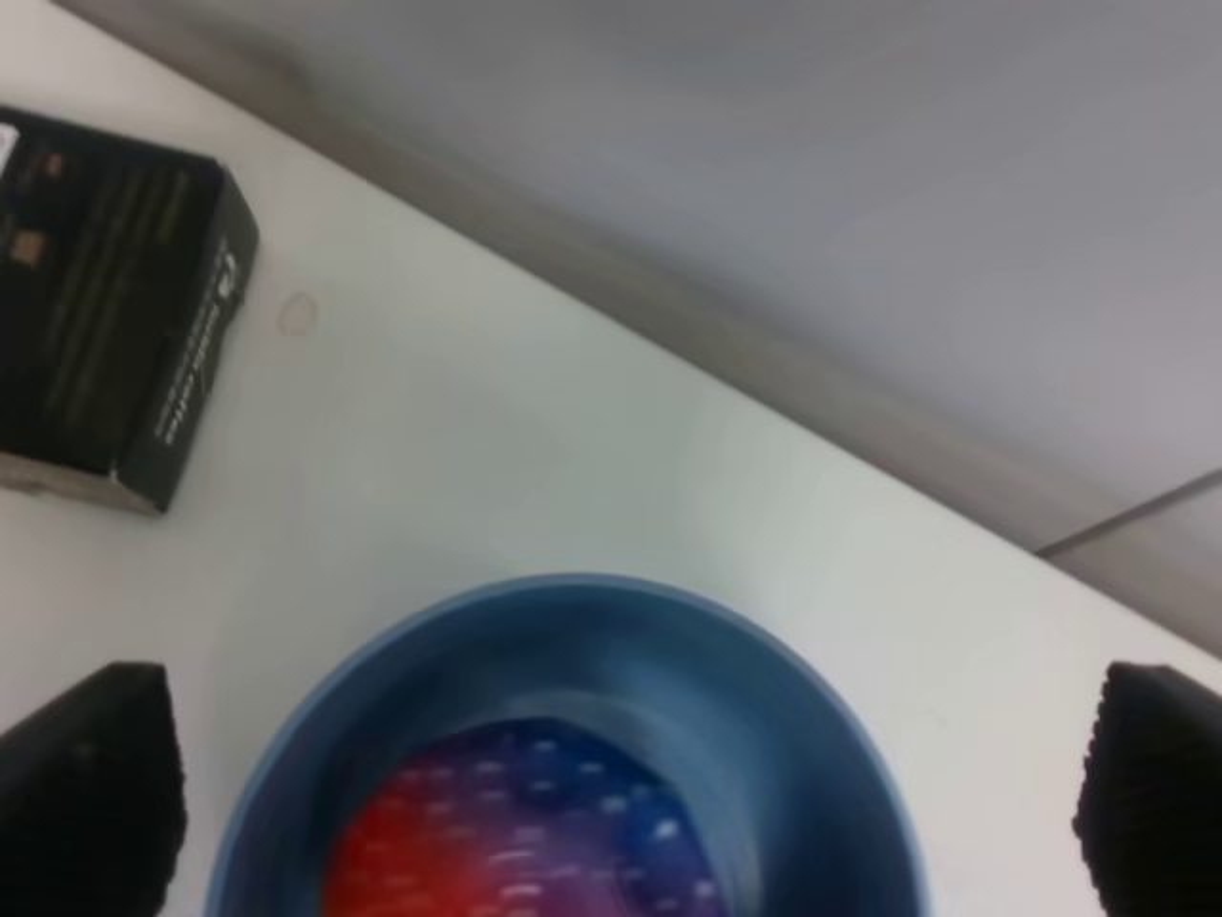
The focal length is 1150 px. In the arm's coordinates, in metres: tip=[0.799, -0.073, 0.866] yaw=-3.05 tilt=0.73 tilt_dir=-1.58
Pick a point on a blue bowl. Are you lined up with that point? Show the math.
Blue bowl: at (634, 660)
Spot straight below the gripper: (579, 813)
Gap right in the picture ≈ 0.011 m
Gap up in the picture ≈ 0.028 m
Picture right, in the arm's axes = (cos(yaw), sin(yaw)) = (cos(-3.05), sin(-3.05)) = (-0.996, -0.091)
Picture up, in the arm's axes = (-sin(yaw), cos(yaw)) = (0.091, -0.996)
Move = gap right × picture right + gap up × picture up = 0.011 × (-0.996, -0.091) + 0.028 × (0.091, -0.996) = (-0.008, -0.029) m
New position = tip + move = (0.799, -0.073) + (-0.008, -0.029) = (0.791, -0.102) m
Distance to move = √((-0.008)² + (-0.029)²) = 0.030 m
Lined up (within 0.02 m)? 0.030 ≥ 0.02, so no
